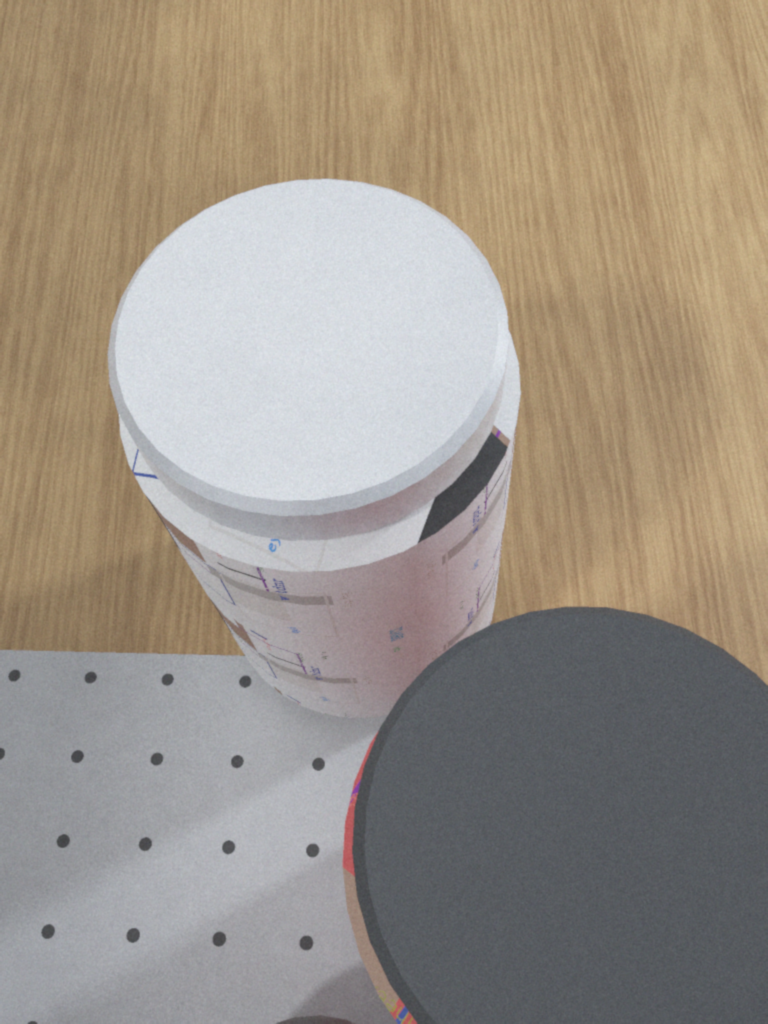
The jar seen at (325, 429) is how far from the camera?
Options: 180 millimeters | 279 millimeters
Answer: 180 millimeters
The surface at (362, 255) is how far from the camera?
Options: 368 millimeters | 196 millimeters
Answer: 196 millimeters
The surface at (615, 759) is how far from the camera?
Options: 150 millimeters | 296 millimeters
Answer: 150 millimeters
The surface at (462, 989) is how far from the camera?
Options: 139 millimeters | 86 millimeters
Answer: 139 millimeters
The surface at (427, 197) is how far from the camera?
Options: 386 millimeters | 124 millimeters | 70 millimeters | 219 millimeters
Answer: 386 millimeters
